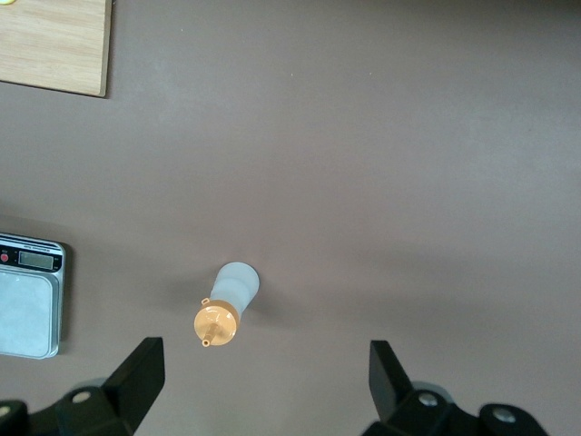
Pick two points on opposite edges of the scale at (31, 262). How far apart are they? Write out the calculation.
Actual size ≈ 19.7 cm
Edge pixels: (32, 239), (32, 358)
Size in the image = 358 - 239 = 119 px
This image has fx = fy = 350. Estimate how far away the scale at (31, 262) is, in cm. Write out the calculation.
Depth = focal length * actual size / size in the image = 350 * 19.7 / 119 = 57.9 cm
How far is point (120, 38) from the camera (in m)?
0.524
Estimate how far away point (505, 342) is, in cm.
59.9
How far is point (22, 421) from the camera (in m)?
0.099
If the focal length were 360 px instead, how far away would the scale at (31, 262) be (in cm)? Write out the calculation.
Depth = focal length * actual size / size in the image = 360 * 19.7 / 119 = 59.6 cm
